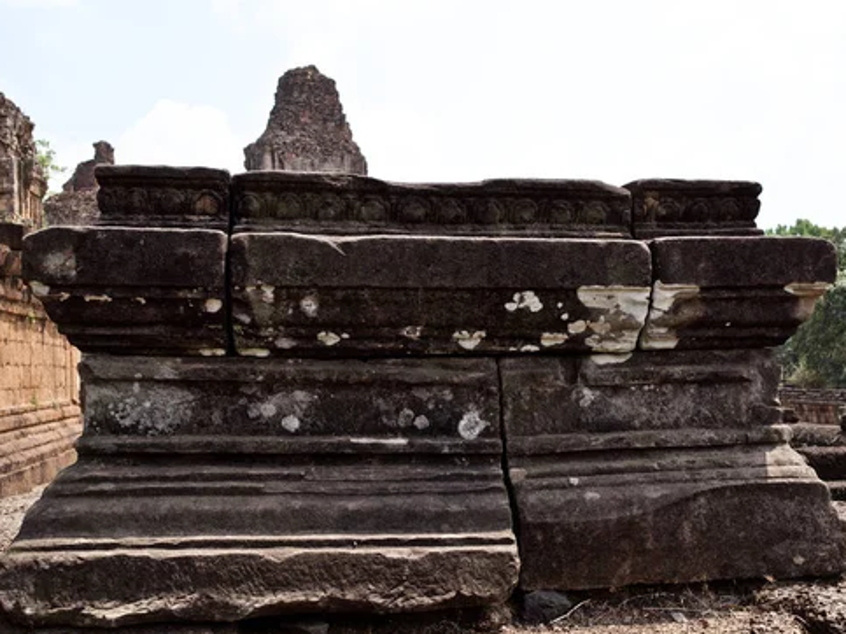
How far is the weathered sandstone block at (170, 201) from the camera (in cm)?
230.7
